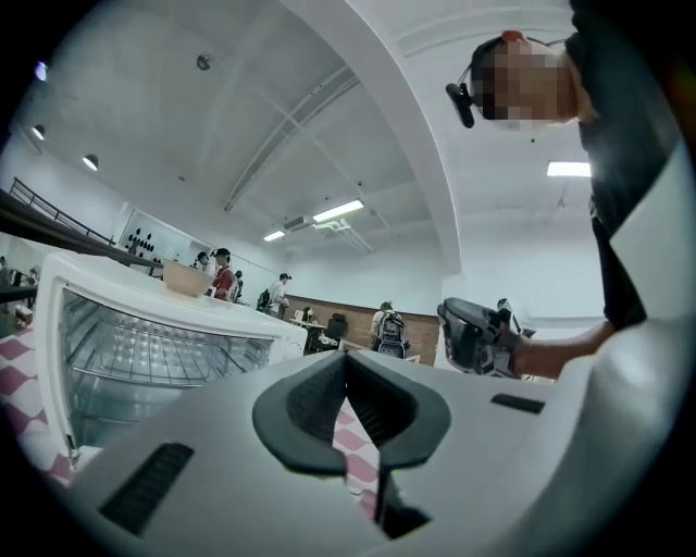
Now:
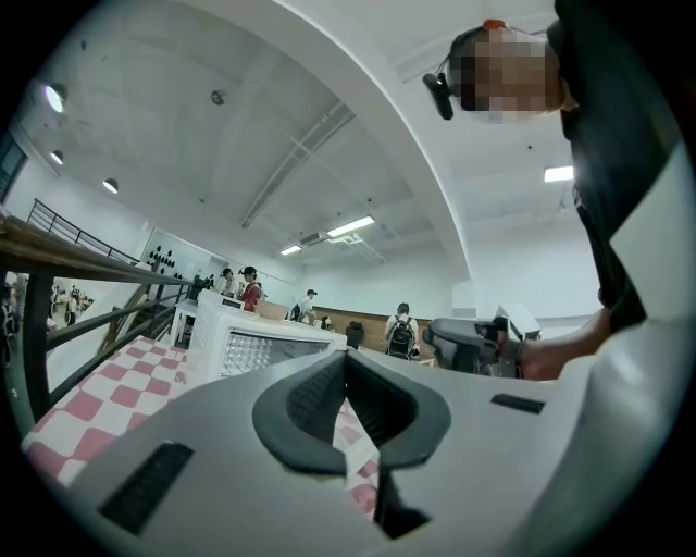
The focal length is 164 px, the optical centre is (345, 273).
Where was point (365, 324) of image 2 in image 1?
[349, 317]
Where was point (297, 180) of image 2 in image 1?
[283, 158]
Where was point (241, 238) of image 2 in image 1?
[223, 222]
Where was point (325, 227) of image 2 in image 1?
[311, 212]
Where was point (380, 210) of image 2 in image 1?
[370, 195]
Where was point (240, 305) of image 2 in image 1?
[212, 291]
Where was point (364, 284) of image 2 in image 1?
[350, 274]
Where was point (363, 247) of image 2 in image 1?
[350, 235]
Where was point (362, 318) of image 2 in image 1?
[346, 310]
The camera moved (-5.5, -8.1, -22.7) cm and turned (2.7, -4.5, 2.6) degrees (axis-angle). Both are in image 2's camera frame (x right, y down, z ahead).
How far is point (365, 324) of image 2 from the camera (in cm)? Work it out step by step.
Match in image 1: (349, 317)
Lens distortion: small
Without the rotation = (349, 317) rotated by (-2.7, 4.5, -2.6) degrees = (364, 325)
Parallax in x = 364 - 365 = -1 px, too small to triangulate
Depth ≈ 394.0 cm
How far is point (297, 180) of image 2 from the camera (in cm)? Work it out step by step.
Match in image 1: (283, 158)
Lens distortion: too large to triangulate
Depth ≈ 297.8 cm
